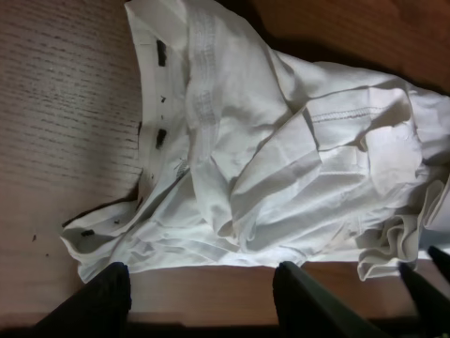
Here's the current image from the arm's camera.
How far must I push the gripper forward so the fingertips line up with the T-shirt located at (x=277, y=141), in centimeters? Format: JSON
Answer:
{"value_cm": 10.0}
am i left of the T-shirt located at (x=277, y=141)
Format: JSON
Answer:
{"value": true}
